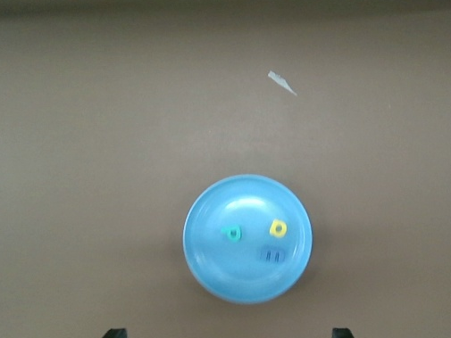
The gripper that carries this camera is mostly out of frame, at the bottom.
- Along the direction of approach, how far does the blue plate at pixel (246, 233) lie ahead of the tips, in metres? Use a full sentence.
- The blue plate at pixel (246, 233) lies ahead of the gripper tips, along the gripper axis, by 0.384 meters.
